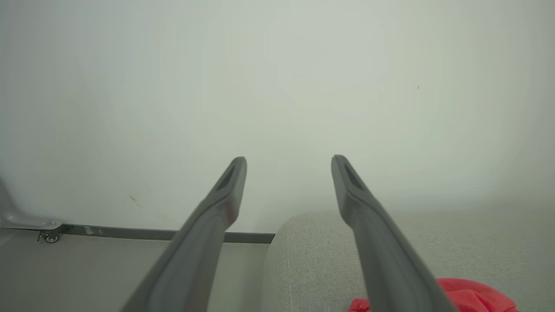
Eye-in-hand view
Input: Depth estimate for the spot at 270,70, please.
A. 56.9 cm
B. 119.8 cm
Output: A
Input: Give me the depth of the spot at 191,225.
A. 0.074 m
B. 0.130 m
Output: A
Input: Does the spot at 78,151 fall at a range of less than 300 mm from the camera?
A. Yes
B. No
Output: B
